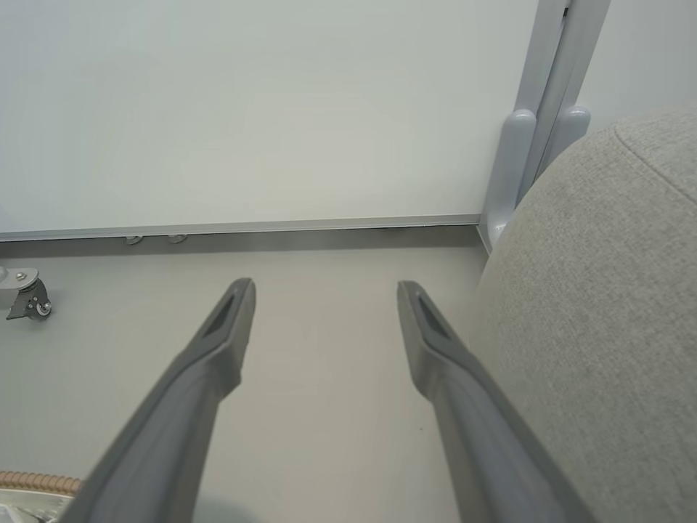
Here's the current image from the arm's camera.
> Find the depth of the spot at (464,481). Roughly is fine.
about 7 centimetres
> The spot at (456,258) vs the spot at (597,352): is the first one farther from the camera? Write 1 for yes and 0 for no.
1
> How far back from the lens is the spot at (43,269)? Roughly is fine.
about 61 centimetres
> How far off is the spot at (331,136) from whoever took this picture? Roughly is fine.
about 48 centimetres
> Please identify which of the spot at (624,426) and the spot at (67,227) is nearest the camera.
the spot at (624,426)
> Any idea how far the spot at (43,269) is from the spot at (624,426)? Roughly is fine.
about 83 centimetres
